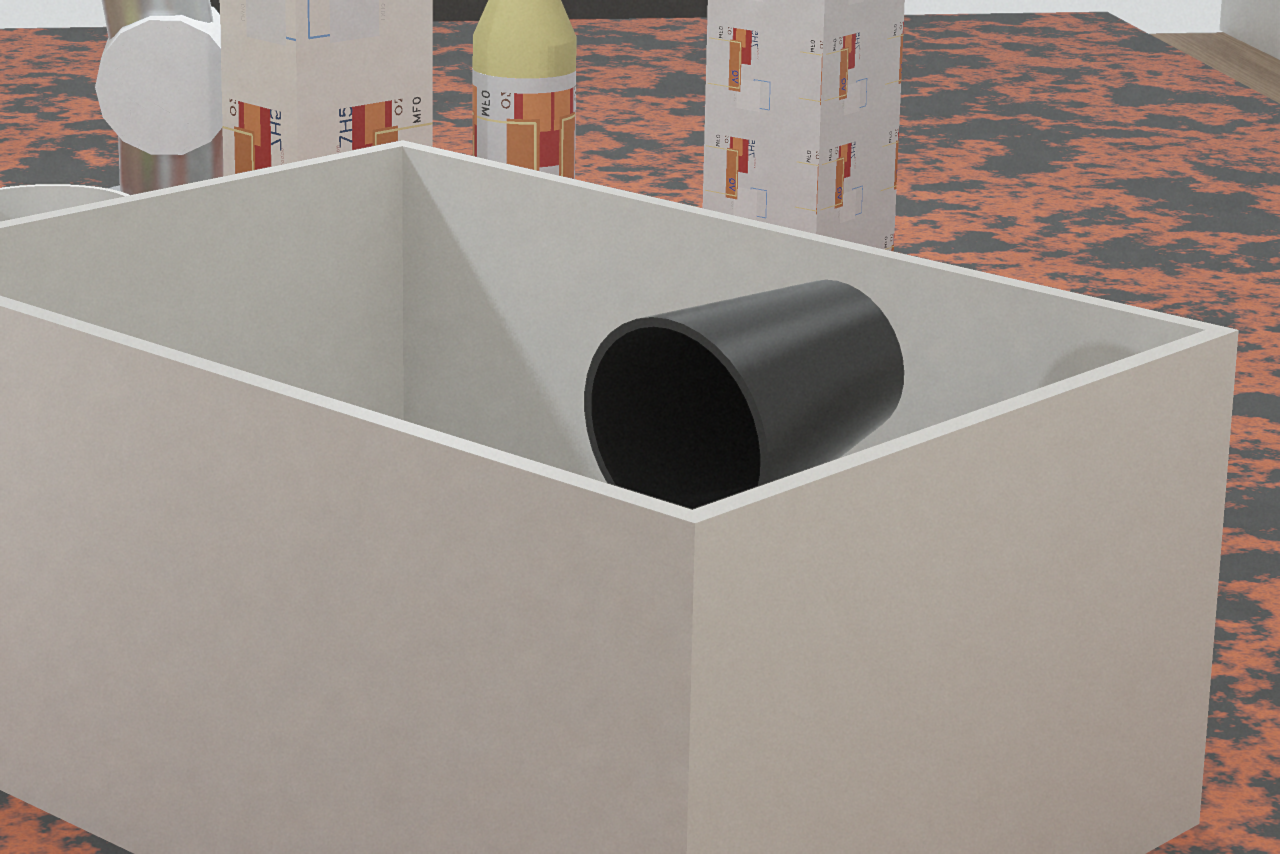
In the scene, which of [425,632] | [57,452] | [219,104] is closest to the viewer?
[425,632]

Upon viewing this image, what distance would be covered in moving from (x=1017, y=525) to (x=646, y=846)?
0.513 ft

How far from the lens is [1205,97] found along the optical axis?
2.19 m

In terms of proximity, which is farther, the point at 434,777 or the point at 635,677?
the point at 434,777

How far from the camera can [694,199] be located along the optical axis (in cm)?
186.7

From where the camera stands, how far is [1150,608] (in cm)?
97.5

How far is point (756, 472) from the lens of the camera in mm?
975

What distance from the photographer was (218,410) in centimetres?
91.6

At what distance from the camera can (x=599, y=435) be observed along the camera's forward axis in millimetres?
958

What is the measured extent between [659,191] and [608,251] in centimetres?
74.3

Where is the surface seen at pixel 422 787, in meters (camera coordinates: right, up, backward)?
(-0.062, -0.103, -0.890)

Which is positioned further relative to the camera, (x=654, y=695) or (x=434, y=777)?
(x=434, y=777)

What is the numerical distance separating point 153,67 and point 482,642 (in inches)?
33.09

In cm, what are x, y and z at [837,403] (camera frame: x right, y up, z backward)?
(6.0, 0.7, -94.2)

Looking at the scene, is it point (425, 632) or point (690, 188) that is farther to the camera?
point (690, 188)

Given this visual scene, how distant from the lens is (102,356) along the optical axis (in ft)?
3.11

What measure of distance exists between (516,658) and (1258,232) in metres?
1.06

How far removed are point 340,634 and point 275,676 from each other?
36 mm

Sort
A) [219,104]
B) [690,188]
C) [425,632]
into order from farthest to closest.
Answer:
1. [690,188]
2. [219,104]
3. [425,632]

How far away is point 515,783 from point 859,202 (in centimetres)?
74.8

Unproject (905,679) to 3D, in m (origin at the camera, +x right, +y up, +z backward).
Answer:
(0.075, -0.072, -0.881)

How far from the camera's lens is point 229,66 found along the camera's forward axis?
161.5cm

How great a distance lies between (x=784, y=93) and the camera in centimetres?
153.0
